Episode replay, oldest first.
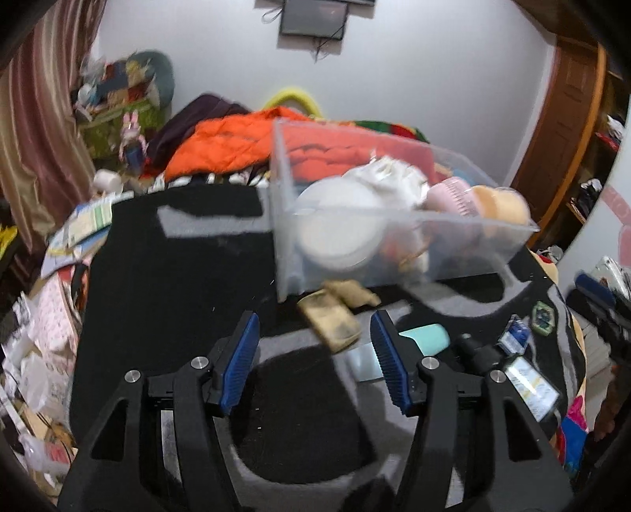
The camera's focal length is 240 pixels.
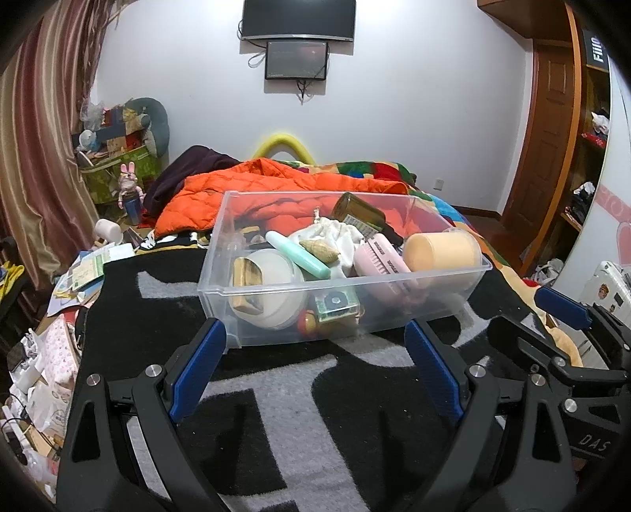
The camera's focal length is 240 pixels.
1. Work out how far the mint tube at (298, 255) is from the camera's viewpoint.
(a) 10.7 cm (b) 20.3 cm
(b)
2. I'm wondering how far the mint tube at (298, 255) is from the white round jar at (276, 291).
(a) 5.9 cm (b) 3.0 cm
(a)
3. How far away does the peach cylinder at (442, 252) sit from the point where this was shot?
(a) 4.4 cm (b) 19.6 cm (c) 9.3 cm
(b)
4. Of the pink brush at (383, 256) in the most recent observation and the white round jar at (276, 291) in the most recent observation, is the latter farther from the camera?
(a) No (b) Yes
(a)
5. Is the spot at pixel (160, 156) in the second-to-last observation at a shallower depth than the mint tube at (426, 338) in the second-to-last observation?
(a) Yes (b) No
(b)
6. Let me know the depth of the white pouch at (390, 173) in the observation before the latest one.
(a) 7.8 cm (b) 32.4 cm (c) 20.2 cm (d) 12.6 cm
(c)
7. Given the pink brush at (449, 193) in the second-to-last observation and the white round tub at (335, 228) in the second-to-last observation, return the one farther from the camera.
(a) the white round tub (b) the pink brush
(b)
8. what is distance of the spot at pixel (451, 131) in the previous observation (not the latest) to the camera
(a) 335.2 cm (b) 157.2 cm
(b)
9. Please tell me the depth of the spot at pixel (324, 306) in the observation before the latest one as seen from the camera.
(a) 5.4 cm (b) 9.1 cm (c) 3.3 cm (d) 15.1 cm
(d)
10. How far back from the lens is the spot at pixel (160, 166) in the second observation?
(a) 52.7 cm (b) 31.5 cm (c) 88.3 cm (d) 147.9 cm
(d)
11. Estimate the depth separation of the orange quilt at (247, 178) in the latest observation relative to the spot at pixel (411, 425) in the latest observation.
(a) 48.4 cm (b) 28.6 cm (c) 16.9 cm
(a)
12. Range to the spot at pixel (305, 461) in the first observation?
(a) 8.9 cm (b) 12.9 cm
(a)
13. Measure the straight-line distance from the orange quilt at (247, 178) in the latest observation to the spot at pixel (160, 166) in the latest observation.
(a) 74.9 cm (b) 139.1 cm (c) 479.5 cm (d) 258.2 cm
(b)
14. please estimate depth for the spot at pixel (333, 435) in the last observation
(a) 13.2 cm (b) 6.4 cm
(a)
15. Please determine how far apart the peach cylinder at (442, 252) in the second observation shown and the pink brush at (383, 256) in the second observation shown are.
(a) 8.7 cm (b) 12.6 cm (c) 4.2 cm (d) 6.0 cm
(d)
